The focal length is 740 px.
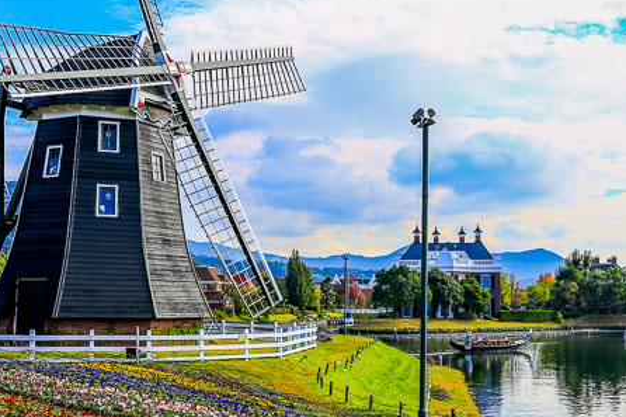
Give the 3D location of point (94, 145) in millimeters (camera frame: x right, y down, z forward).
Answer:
(-8156, -2319, 28792)

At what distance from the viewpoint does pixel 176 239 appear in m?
30.3

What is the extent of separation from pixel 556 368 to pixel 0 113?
42215 millimetres

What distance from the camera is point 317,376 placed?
28035 mm

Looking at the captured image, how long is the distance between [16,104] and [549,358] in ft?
162

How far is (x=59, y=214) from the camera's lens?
28.3m

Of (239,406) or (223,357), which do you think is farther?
(223,357)

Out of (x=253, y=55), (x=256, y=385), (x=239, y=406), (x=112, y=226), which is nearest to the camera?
(x=239, y=406)

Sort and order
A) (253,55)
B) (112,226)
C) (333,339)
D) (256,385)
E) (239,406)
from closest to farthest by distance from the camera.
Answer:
(239,406) → (256,385) → (112,226) → (253,55) → (333,339)

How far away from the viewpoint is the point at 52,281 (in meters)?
27.7

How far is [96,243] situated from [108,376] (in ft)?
24.2

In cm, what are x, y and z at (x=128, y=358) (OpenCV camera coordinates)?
(-651, 538, 2654)

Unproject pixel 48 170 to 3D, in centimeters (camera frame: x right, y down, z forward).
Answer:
(-994, -137, 2900)

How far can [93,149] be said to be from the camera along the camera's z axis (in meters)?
28.8

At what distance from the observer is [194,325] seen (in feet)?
98.0

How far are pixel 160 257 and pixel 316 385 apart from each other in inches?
312

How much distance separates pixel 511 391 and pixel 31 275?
26826mm

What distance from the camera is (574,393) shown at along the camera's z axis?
127ft

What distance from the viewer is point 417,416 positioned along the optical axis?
22646 millimetres

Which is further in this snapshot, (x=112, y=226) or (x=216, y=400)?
(x=112, y=226)

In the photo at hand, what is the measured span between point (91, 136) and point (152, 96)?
2930 millimetres

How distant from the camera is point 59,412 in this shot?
55.4 feet

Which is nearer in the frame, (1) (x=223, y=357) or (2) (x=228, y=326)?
(1) (x=223, y=357)
